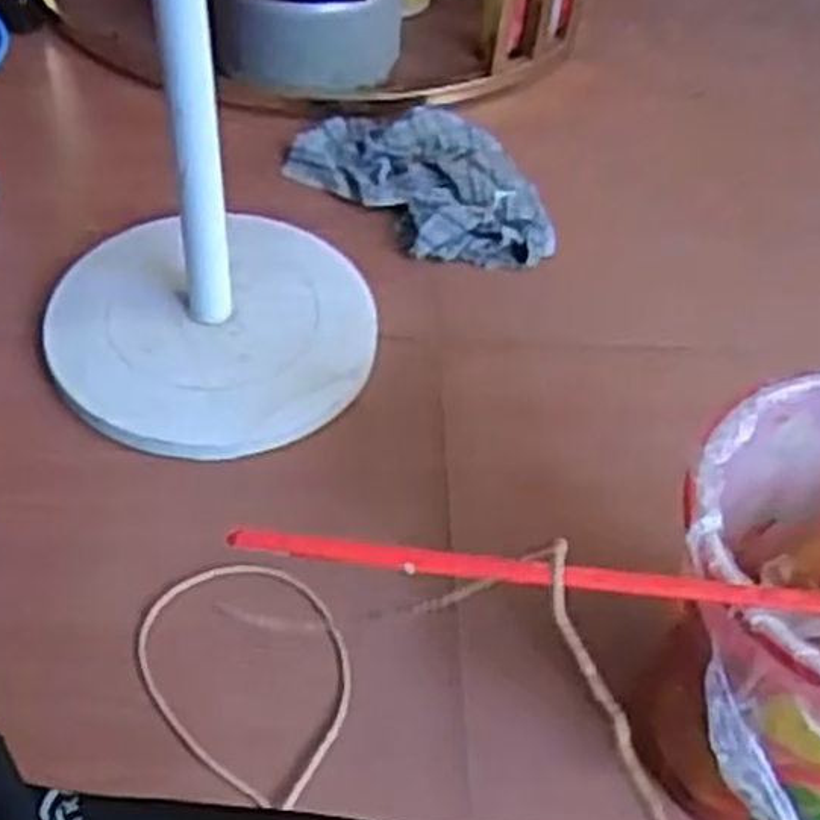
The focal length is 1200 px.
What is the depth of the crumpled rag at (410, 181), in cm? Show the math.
Opposite edges: (327, 116), (548, 258)
Physical size ≈ 27.5 cm
Size in pixels = √((548 − 327)² + (258 − 116)²) = 263 px
Distance = focal length × physical size / size in pixels = 1200 × 27.5 / 263 = 125.5 cm
